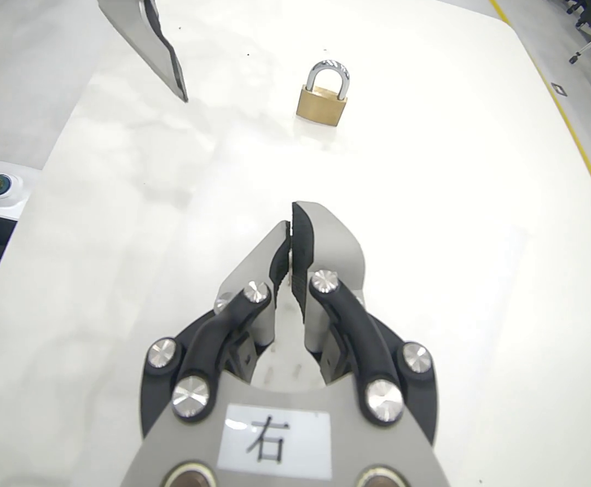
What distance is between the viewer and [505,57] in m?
0.373

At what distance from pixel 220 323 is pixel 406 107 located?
1.036 ft

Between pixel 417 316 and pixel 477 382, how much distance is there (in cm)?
6.2

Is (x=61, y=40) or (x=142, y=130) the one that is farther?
(x=61, y=40)

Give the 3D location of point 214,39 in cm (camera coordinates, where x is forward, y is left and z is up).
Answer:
(28.1, 9.4, 24.3)

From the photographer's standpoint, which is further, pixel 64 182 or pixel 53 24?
pixel 53 24

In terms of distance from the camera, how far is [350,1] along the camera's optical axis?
13.91 inches

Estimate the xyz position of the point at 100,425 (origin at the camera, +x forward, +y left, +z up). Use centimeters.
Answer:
(14.9, 11.6, -11.0)

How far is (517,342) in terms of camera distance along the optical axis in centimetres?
21.8

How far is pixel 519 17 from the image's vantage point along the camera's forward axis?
7.107ft

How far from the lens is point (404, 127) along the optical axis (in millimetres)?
279

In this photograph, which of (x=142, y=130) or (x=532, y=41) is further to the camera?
(x=532, y=41)

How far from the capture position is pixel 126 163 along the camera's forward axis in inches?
8.21

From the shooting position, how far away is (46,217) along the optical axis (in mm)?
182

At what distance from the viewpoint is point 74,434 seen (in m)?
0.144

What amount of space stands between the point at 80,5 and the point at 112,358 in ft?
6.591

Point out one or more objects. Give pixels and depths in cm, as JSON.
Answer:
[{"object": "lock", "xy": [322, 95], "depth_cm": 23.4}]

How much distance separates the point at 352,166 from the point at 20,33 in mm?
1915
